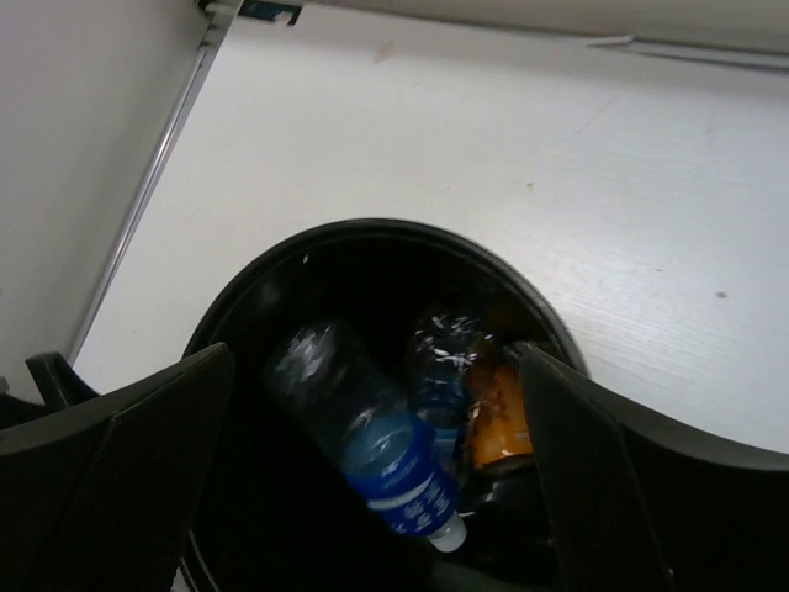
I need the width of the blue-labelled bottle at column 322, row 375. [centimetres]
Maybe 6.2 cm.
depth from camera for the blue-labelled bottle at column 322, row 375
[centimetres]
Estimated at 33.0 cm.
Could you tell me how long the blue-labelled bottle at column 322, row 375 is in the real world? [centimetres]
19.0 cm or so.
